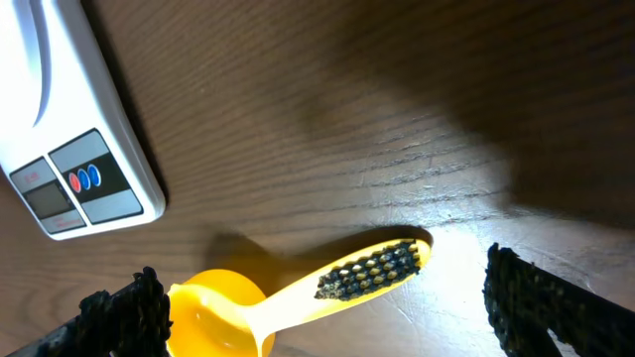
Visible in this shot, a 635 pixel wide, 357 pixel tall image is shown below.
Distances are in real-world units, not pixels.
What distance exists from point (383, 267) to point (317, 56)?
9.0 cm

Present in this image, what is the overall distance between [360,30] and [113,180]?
0.164 metres

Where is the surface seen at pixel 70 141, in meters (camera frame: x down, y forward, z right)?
(-0.022, 0.193, -0.147)

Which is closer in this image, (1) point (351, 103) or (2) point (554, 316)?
(2) point (554, 316)

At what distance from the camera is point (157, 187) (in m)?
0.193

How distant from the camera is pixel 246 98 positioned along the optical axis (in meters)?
0.152

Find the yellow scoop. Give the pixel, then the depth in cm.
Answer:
(297,307), 14.7 cm

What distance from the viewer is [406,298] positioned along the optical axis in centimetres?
14.3

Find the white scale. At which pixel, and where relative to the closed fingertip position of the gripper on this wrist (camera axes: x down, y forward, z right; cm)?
[99, 149], offset (-5.1, 8.9, -12.3)

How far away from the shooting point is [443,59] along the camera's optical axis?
4.32 inches

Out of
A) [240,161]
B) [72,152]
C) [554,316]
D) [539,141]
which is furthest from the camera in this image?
[72,152]

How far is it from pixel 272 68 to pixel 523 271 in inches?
4.63

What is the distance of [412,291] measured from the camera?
5.52 inches

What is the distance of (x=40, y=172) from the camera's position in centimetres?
22.4

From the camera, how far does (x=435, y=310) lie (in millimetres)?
138

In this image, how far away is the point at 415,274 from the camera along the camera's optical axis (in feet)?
0.428

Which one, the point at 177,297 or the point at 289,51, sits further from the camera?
the point at 177,297

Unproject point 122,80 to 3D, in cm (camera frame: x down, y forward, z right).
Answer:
(-5.7, 18.8, -11.3)

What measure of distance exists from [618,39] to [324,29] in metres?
0.090
